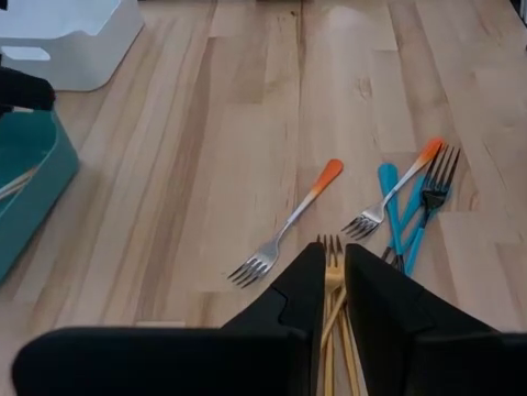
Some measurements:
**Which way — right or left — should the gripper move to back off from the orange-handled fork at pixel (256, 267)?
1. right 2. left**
1

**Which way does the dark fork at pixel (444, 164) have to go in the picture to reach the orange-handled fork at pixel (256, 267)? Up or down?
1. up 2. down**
2

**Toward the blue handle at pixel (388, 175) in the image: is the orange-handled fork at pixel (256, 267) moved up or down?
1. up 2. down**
1

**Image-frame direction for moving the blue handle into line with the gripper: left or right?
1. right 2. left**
2

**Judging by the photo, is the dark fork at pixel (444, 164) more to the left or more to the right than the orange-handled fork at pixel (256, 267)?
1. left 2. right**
2

